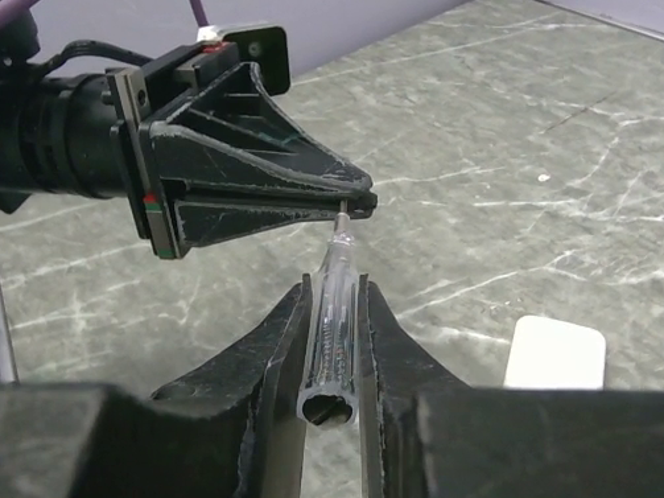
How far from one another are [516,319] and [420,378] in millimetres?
294

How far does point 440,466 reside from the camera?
3.3cm

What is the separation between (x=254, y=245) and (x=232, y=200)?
0.793 ft

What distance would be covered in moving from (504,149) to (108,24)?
41.7 cm

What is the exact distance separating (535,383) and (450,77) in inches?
15.38

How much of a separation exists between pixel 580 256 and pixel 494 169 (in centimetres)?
11.8

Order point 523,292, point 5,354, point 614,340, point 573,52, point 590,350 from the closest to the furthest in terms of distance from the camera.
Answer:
point 590,350
point 614,340
point 523,292
point 5,354
point 573,52

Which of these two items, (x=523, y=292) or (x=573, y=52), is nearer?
(x=523, y=292)

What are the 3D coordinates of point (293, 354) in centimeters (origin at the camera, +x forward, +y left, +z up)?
(10.6, 0.8, -2.1)

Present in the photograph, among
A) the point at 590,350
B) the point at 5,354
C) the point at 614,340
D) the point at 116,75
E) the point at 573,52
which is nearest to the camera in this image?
the point at 116,75

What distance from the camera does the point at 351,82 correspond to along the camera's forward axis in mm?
601

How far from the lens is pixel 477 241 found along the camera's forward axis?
0.404 meters

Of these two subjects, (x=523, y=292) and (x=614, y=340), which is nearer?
(x=614, y=340)

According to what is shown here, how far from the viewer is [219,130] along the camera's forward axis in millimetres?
210

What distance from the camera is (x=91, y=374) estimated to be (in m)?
0.378

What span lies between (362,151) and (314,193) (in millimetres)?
324

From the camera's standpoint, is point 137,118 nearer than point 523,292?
Yes

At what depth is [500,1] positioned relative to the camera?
27.30 inches

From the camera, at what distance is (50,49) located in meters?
0.514

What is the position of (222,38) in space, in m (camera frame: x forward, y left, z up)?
(0.277, 0.059, 0.113)

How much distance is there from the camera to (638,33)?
58.2 cm

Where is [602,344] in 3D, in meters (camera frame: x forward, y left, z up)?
(0.309, -0.164, -0.058)

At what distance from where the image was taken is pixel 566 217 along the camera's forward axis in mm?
405
